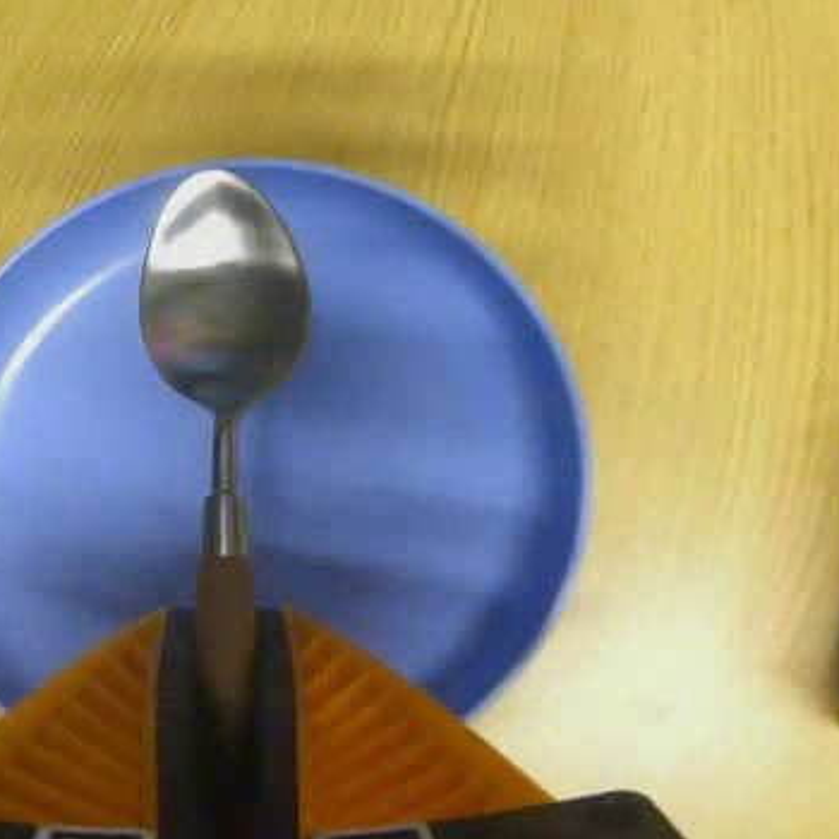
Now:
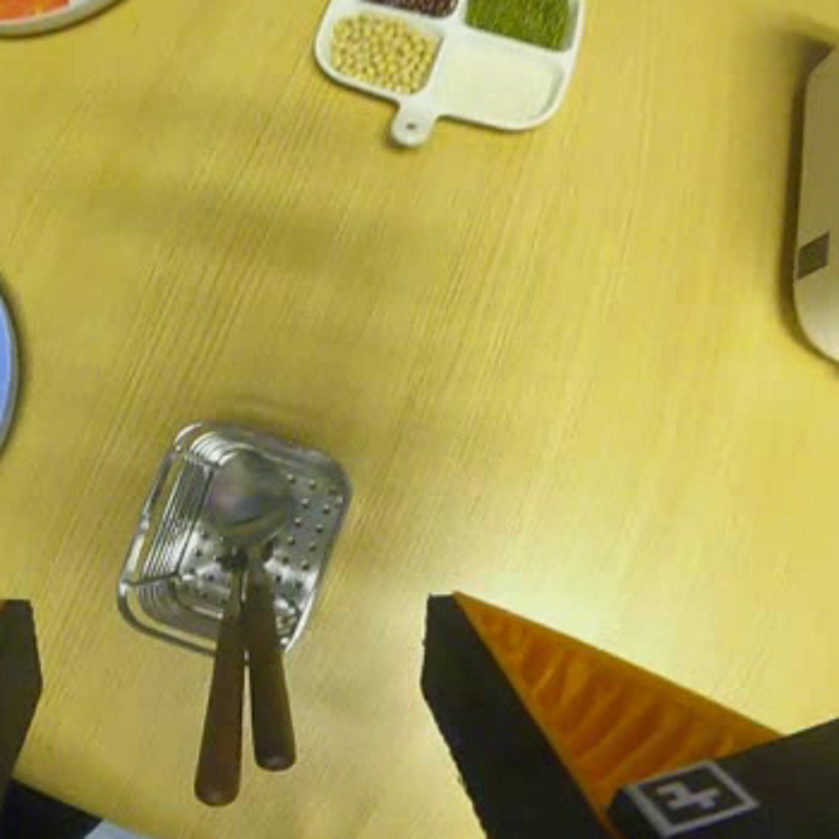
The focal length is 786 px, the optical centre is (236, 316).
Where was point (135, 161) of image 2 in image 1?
[611, 44]
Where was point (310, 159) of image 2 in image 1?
out of view
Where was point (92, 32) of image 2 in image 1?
out of view
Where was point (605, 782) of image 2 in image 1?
on the gripper
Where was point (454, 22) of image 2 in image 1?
out of view
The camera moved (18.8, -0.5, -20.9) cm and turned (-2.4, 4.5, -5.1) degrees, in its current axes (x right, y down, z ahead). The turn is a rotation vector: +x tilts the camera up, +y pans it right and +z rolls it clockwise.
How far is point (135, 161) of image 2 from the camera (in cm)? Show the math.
Same point in image 1: (611, 44)
Lens distortion: too large to triangulate
Depth by eye: about 46.3 cm
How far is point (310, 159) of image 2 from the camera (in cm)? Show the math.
Same point in image 1: out of view, so can't triangulate
Depth by eye: about 44.2 cm
